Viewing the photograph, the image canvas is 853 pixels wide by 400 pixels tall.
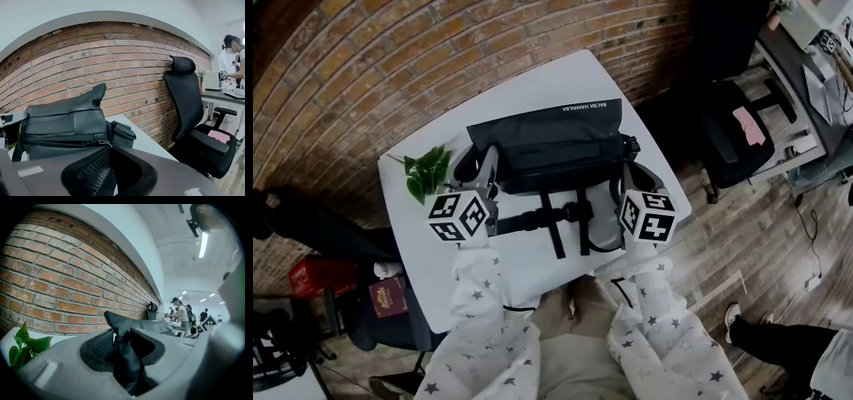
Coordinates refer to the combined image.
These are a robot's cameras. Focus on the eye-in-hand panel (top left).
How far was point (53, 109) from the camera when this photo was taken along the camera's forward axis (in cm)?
13.6

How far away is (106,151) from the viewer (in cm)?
8.5

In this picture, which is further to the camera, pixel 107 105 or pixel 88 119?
pixel 107 105

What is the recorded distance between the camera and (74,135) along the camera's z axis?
0.104 meters

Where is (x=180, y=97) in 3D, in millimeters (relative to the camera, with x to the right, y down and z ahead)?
(447, -12, 542)

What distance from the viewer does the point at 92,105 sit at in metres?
0.123

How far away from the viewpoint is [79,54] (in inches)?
16.89

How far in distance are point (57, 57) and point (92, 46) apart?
0.801 feet

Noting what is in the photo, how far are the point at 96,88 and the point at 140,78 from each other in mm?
480

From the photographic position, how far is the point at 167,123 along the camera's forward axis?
28.33 inches

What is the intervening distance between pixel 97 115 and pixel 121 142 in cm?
5.9

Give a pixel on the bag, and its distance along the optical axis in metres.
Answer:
[62,118], 0.119 metres

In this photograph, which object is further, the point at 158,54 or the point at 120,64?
the point at 158,54

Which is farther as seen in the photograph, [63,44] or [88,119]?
[63,44]

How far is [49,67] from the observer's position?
0.367 meters

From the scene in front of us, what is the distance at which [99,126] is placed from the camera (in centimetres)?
11.1

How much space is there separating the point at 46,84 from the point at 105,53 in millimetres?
437

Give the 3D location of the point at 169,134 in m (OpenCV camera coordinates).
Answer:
(0.547, 0.393, 0.761)
